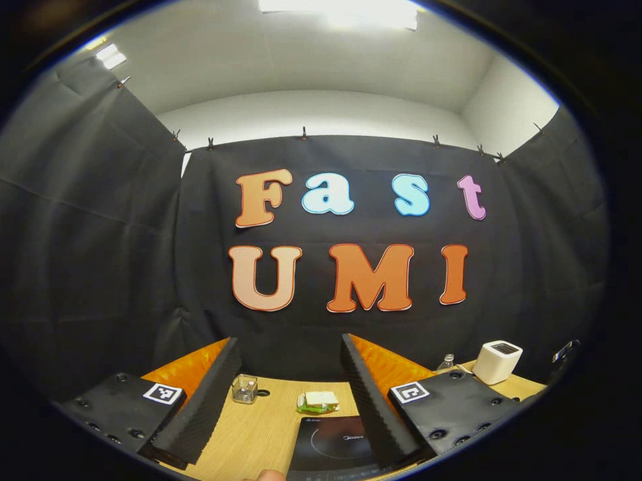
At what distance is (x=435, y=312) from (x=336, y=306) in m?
0.43

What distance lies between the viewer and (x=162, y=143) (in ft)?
2.30

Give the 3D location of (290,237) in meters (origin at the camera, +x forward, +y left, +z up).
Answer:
(0.842, 0.120, 0.014)

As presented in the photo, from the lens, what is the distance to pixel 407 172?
867mm

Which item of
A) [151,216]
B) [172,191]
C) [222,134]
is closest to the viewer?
[151,216]

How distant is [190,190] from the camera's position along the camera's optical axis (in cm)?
87.3

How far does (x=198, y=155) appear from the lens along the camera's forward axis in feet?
3.03

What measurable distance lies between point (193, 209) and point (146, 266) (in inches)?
15.31

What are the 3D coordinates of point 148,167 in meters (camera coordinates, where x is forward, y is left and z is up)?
(0.618, 0.689, 0.355)

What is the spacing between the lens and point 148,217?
62.7 centimetres

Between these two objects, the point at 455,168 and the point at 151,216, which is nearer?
the point at 151,216

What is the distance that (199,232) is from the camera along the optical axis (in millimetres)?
857

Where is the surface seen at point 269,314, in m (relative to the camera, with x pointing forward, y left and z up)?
(0.792, 0.199, -0.341)

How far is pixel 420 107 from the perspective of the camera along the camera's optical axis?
5.166 ft

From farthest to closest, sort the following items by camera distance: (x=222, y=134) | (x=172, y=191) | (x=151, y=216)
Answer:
(x=222, y=134) → (x=172, y=191) → (x=151, y=216)

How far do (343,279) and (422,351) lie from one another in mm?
519

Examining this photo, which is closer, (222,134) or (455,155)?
(455,155)

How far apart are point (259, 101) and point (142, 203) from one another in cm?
163.4

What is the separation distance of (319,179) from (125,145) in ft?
2.67

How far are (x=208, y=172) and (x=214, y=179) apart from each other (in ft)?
0.18

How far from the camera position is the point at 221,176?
91.3 cm

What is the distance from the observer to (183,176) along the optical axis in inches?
34.90

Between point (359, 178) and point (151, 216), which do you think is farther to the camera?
point (359, 178)
